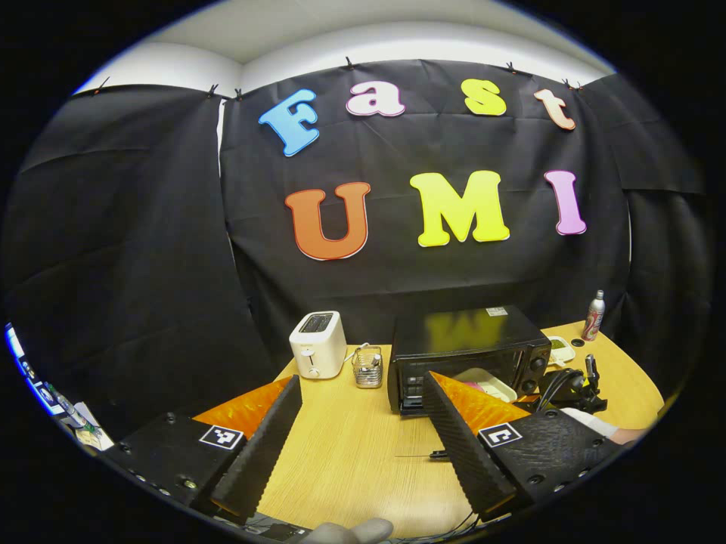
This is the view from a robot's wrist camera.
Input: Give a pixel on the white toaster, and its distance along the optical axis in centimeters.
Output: column 317, row 344, 57 centimeters
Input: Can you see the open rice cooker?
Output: no
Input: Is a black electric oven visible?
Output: yes
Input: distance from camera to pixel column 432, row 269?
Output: 80 centimeters
